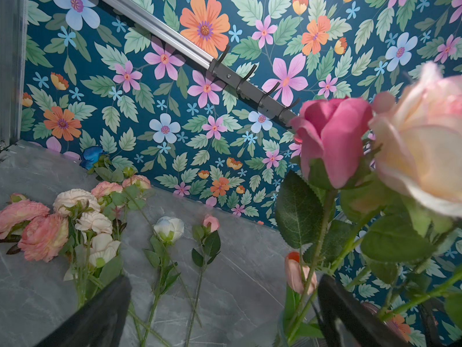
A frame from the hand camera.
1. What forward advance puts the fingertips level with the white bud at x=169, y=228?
30.7 cm
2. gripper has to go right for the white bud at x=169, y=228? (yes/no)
no
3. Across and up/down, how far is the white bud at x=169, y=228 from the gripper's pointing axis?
left: 14.3 cm; down: 23.8 cm
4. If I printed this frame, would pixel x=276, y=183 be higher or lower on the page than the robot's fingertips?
higher
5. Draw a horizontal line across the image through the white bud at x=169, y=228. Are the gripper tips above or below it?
below
